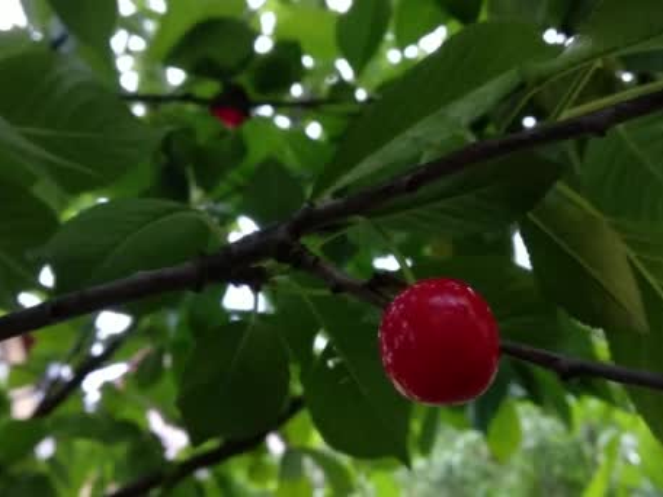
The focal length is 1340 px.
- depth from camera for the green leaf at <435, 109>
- roughly 26.6 centimeters
